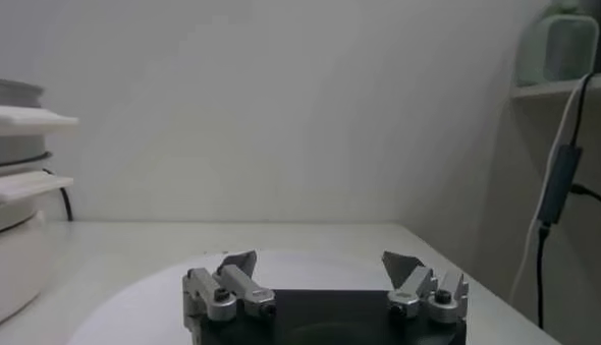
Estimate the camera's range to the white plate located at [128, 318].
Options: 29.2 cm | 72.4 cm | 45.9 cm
29.2 cm

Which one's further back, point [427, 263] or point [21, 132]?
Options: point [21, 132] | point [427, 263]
point [427, 263]

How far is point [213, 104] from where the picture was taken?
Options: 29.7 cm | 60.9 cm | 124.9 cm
60.9 cm

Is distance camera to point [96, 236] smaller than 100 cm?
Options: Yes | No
Yes

